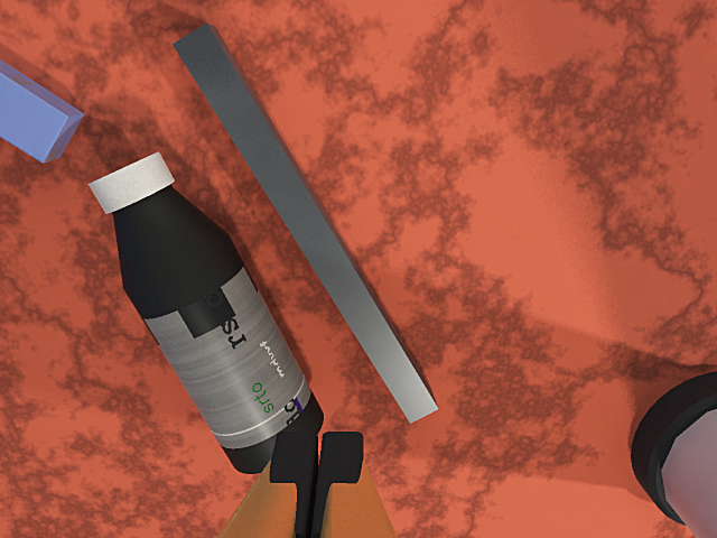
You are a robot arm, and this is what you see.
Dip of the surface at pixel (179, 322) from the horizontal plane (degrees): 7 degrees
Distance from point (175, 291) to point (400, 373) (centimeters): 11 cm
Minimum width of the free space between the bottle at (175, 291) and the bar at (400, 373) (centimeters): 2 cm
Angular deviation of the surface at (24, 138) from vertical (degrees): 90 degrees
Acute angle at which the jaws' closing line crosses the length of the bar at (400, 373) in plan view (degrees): 61 degrees
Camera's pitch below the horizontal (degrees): 71 degrees
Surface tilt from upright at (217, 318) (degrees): 64 degrees
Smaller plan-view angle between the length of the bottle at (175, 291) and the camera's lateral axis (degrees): 67 degrees
